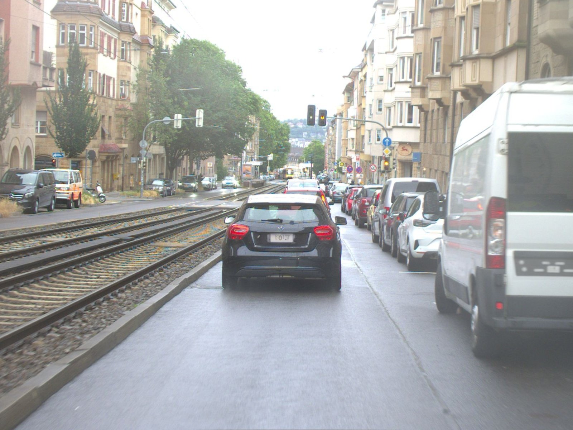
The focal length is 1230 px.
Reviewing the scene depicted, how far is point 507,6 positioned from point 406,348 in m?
33.9

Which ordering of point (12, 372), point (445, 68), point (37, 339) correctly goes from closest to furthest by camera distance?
point (12, 372)
point (37, 339)
point (445, 68)

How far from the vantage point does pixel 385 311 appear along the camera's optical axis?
15.9 meters

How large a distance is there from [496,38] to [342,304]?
29.2 m

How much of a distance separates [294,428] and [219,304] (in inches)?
352

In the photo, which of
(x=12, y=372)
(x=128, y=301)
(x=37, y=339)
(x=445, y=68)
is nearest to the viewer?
(x=12, y=372)

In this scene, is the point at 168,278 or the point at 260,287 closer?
the point at 260,287

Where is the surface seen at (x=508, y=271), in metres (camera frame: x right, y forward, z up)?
(1.87, 10.35, -0.47)

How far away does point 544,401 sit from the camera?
9410mm

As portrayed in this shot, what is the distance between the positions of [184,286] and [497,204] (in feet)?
31.8

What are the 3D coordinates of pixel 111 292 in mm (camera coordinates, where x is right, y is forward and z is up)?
(-2650, 18585, -1174)

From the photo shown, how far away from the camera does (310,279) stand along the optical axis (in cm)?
1717

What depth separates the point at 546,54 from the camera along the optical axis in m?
36.0

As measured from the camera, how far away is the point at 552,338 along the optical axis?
10.3 meters

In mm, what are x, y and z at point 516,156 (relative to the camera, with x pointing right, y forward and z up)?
(1934, 10292, 491)

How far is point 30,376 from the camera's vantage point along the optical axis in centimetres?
956

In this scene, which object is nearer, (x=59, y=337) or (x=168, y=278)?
(x=59, y=337)

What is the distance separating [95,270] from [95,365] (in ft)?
41.7

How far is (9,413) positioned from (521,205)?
4803 mm

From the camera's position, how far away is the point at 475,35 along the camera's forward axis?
49.0m

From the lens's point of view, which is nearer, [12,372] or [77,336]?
[12,372]

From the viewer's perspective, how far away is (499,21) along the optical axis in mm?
44229

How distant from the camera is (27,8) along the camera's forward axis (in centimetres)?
6651
